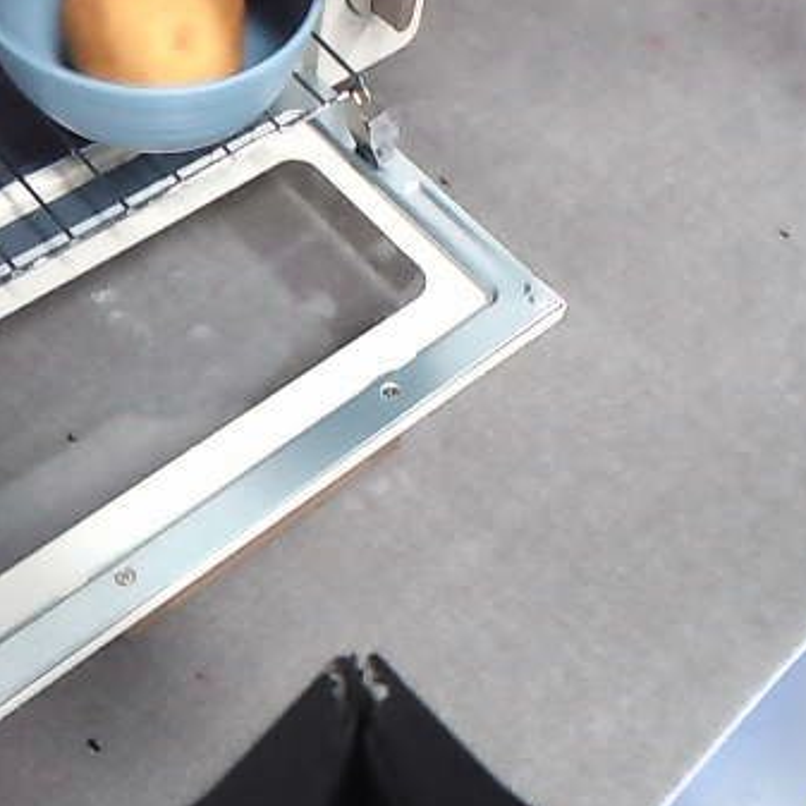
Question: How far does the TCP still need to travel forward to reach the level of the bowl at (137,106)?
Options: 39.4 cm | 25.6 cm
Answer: 25.6 cm

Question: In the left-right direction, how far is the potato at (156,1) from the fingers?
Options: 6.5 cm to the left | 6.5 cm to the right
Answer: 6.5 cm to the left

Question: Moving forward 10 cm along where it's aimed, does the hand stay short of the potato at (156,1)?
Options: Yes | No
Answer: Yes

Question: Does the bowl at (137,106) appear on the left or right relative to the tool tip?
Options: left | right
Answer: left

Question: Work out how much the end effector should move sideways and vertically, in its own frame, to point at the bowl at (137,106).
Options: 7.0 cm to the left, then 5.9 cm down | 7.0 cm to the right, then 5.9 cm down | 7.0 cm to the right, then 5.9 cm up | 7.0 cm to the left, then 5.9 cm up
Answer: 7.0 cm to the left, then 5.9 cm up

